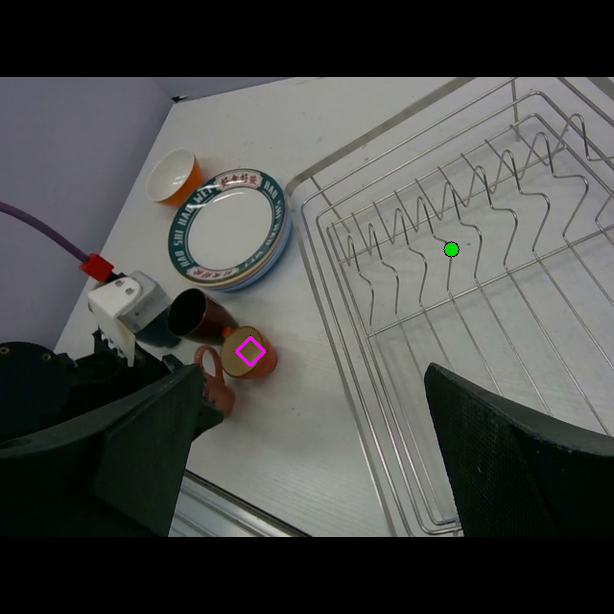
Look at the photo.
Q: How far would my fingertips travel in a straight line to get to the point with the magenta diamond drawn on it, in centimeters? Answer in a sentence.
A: Distance from the fingertips to the point with the magenta diamond drawn on it: 31.2 centimetres.
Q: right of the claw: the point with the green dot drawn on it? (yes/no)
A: Yes.
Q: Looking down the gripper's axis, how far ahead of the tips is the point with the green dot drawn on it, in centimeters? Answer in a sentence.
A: In the pointing direction, the distance still to close between the jaws and the point with the green dot drawn on it is 25.3 centimetres.
